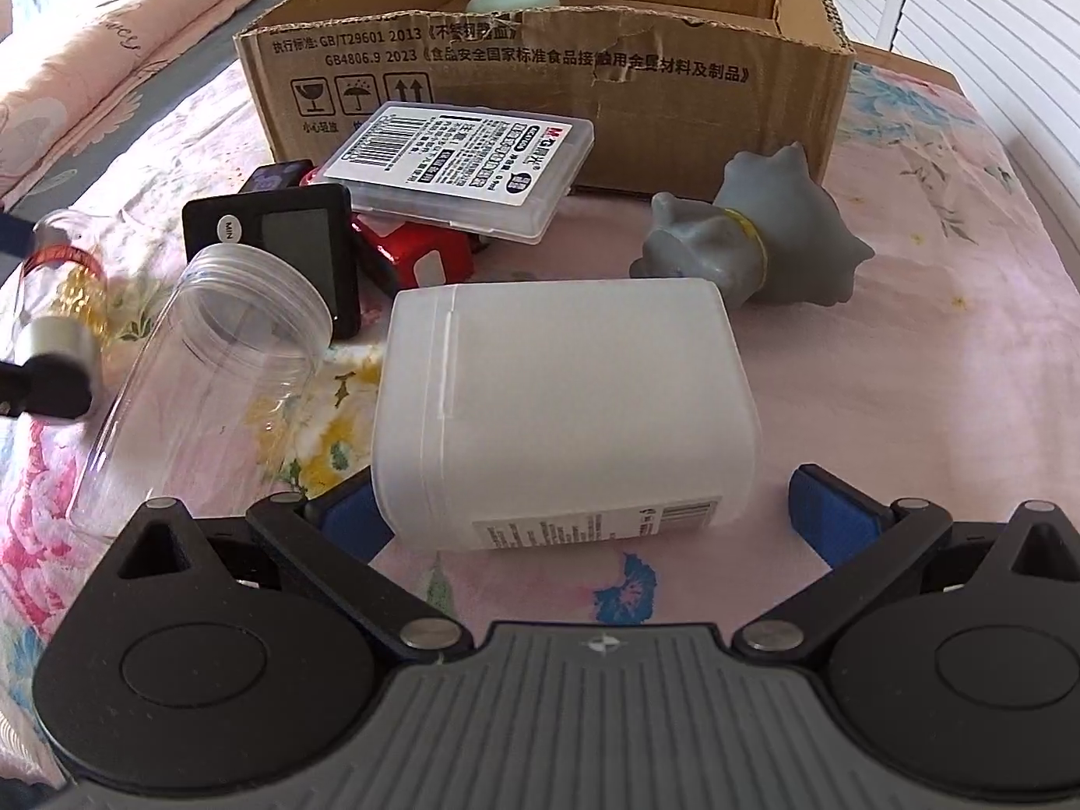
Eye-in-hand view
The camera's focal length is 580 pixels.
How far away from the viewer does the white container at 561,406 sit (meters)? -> ~0.120 m
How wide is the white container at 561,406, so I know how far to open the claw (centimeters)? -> ~8.2 cm
